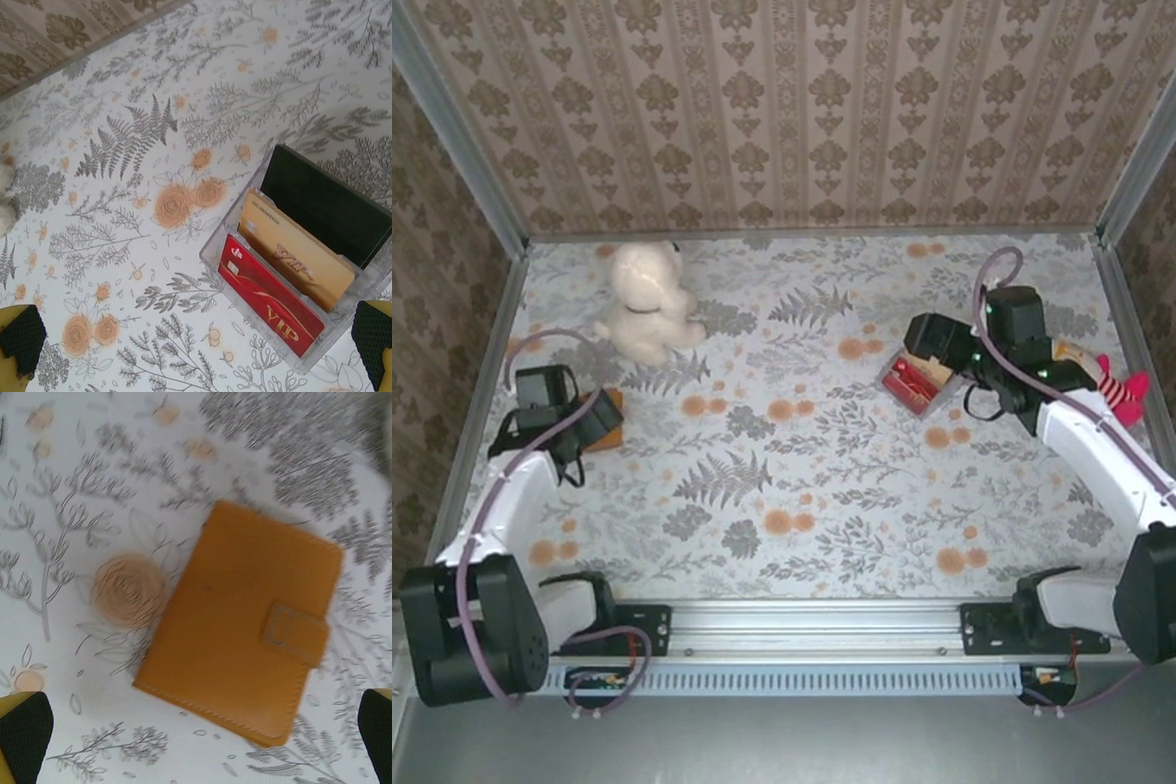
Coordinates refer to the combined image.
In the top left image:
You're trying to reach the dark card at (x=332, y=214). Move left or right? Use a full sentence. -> To reach the dark card at (x=332, y=214), the hand has to go right.
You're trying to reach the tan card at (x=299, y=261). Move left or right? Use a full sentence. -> To reach the tan card at (x=299, y=261), the hand has to go right.
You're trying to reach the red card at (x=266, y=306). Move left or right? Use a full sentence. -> To reach the red card at (x=266, y=306), the hand has to go right.
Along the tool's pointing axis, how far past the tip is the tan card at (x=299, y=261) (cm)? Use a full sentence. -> Only counting the approach direction, the tan card at (x=299, y=261) is forward of the fingertip plane by 10.2 centimeters.
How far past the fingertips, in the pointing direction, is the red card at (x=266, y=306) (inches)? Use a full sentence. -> The forward distance from the fingertips along the approach axis to the red card at (x=266, y=306) is 4.1 inches.
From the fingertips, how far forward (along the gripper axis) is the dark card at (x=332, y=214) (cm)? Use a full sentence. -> The remaining forward travel before the fingers are even with the dark card at (x=332, y=214) is 10.3 centimeters.
